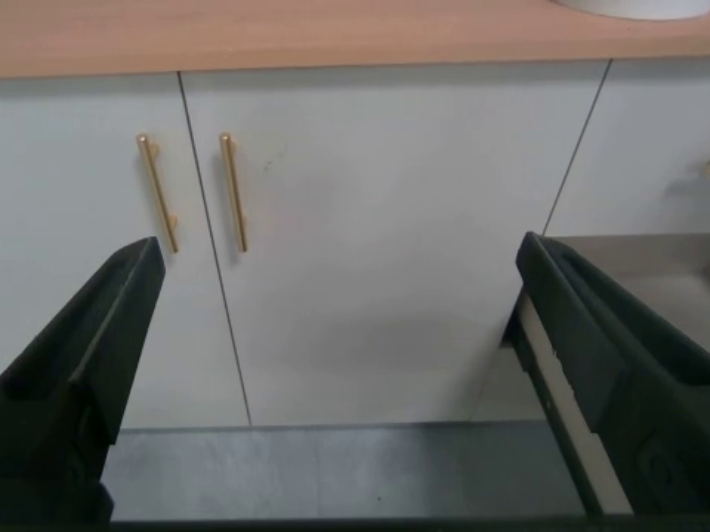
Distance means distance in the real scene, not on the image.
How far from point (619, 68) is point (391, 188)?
9.51 inches

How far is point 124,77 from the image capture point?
1.374ft

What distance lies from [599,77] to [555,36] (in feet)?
0.20

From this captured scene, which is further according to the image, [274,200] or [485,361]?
[485,361]

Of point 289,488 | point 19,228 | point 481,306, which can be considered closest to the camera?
point 19,228

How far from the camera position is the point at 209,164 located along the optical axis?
1.615 ft

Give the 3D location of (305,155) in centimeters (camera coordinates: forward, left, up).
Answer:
(49.9, 5.3, 11.6)

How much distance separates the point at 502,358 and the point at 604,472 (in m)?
0.25

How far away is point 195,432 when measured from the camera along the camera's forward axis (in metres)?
0.97

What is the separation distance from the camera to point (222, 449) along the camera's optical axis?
0.95 meters

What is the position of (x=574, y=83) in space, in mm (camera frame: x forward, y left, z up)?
(480, -210, 176)

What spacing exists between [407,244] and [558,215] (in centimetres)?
18.2

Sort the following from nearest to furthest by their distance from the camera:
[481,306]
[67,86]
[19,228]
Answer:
1. [67,86]
2. [19,228]
3. [481,306]

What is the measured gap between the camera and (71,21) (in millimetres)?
460

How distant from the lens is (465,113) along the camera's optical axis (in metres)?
0.49

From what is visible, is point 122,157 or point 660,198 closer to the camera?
point 122,157

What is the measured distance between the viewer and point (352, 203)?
548mm

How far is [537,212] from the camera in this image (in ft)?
1.93

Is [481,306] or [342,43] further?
[481,306]

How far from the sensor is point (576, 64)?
0.47m

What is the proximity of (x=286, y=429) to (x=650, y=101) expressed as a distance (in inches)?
32.86

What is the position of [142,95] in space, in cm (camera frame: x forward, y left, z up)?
(43.3, 20.0, 16.1)

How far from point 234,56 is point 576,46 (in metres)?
0.31
